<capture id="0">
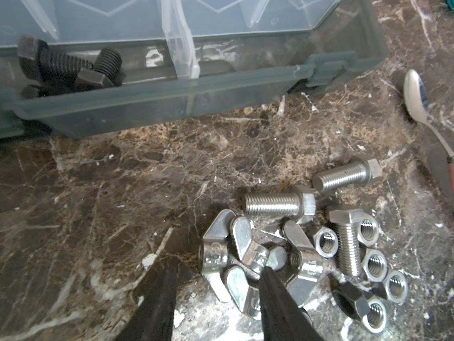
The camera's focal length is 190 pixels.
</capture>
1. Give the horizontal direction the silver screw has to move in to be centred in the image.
Left.
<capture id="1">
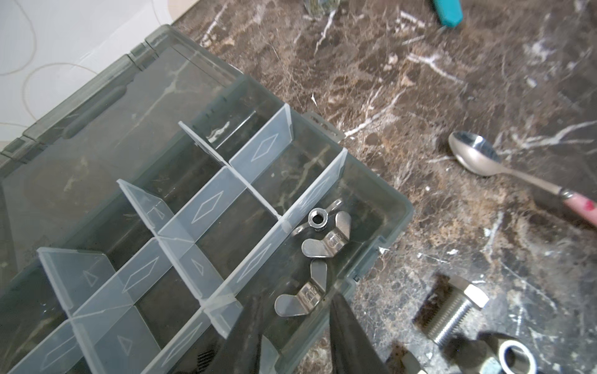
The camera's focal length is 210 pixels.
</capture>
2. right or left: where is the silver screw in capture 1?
Right.
